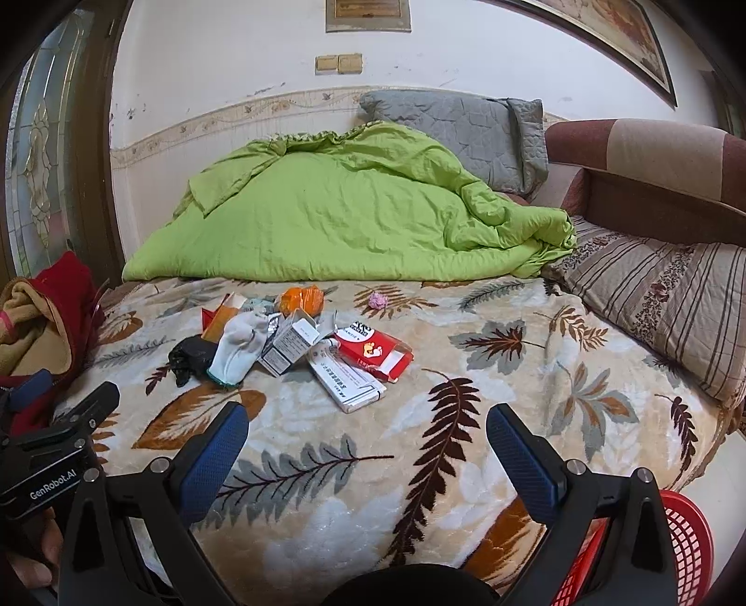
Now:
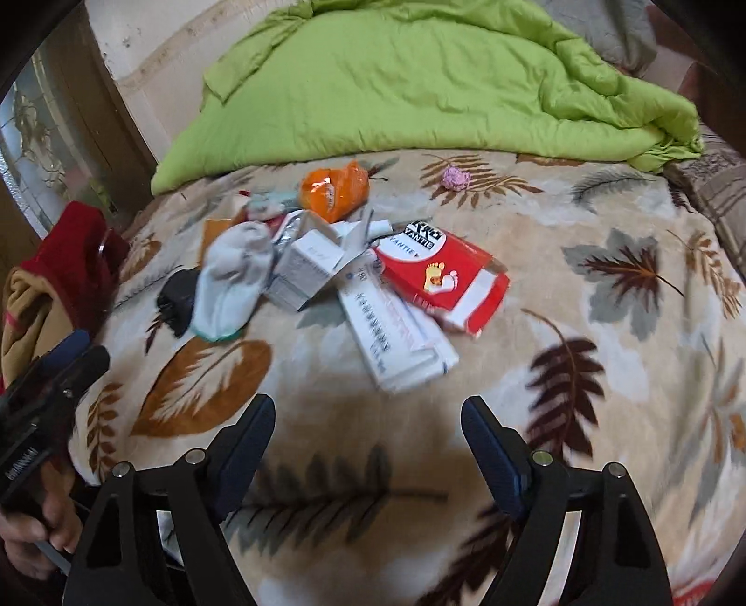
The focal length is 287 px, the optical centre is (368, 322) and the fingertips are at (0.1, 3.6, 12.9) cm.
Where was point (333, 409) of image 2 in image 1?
[313, 420]
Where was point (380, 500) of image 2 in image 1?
[352, 464]
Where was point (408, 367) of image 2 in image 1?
[358, 394]
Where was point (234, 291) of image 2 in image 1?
[239, 354]
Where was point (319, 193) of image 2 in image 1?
[295, 302]
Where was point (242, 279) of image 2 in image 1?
[246, 347]
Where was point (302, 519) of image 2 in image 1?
[301, 483]
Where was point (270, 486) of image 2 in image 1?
[274, 467]
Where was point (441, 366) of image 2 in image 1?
[377, 393]
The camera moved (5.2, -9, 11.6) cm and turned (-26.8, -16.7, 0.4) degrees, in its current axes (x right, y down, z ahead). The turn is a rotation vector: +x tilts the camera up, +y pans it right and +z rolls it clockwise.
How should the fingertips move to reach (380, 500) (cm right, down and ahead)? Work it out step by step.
Same point in image 1: (352, 464)
Lens distortion: large, but it has little effect on this depth
With the camera's turn undone = (352, 464) rotated by (26.8, 16.7, -0.4) degrees = (436, 320)
Parallax in y = 320 - 500 = -180 px
Pixels from centre = 320 - 322 = -2 px
Depth = (focal length × move down - pixels from centre × move ahead) / parallax = (287 × (-9) - (-2) × 11.6) / (-180) = (-2583 - (-23.2)) / (-180) = -2559.8 / (-180) = 14.2 cm
Right of the camera ≈ 0.7 cm
Down from the camera ≈ 10.3 cm
From the fingertips = (right, down, depth) - fingertips = (0.7, 10.3, 14.2) - (0.1, 3.6, 12.9) = (0.6, 6.7, 1.3) cm
Between the fingers? no
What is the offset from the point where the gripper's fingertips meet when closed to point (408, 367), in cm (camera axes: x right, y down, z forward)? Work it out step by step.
Same point in image 1: (358, 394)
Lens distortion: small
With the camera's turn undone = (358, 394) rotated by (26.8, 16.7, -0.4) degrees = (445, 256)
Parallax in y = 256 - 367 = -111 px
Pixels from centre = 256 - 322 = -66 px
Depth = (focal length × move down - pixels from centre × move ahead) / parallax = (287 × (-9) - (-66) × 11.6) / (-111) = (-2583 - (-765.6)) / (-111) = -1817.4 / (-111) = 16.4 cm
Right of the camera = (x - centre x) × depth / focal length = (408 - 368) × 16.4 / 287 = 2.3 cm
Down from the camera = (y - centre y) × depth / focal length = (367 - 322) × 16.4 / 287 = 2.6 cm
From the fingertips = (right, down, depth) - fingertips = (2.3, 2.6, 16.4) - (0.1, 3.6, 12.9) = (2.2, -1.0, 3.5) cm
Between the fingers? no
